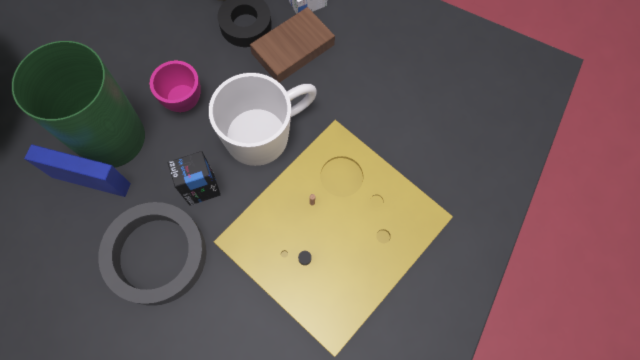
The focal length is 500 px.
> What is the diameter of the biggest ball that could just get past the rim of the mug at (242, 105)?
~7.6 centimeters
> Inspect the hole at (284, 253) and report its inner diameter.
~0.8 centimeters
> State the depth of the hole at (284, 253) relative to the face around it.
~0.6 centimeters
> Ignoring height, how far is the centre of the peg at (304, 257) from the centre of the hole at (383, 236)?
~8.6 centimeters
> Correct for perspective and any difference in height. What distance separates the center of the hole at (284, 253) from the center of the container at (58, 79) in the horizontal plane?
~23.8 centimeters
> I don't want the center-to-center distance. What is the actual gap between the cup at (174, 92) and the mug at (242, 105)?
~3.3 centimeters
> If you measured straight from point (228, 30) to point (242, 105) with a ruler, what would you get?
~10.0 centimeters
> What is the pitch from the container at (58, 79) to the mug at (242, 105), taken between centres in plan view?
~16.3 centimeters
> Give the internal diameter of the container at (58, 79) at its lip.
~7.8 centimeters
